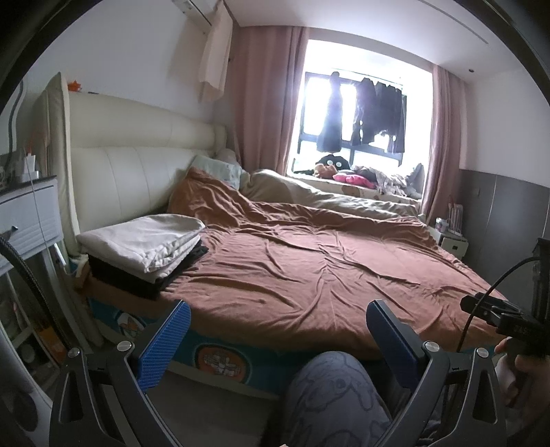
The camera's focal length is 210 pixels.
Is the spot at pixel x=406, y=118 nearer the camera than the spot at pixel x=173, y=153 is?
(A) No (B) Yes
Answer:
(A) No
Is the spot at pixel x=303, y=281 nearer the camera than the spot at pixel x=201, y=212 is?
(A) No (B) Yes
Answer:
(B) Yes
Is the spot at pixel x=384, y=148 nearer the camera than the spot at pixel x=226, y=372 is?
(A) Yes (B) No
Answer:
(B) No
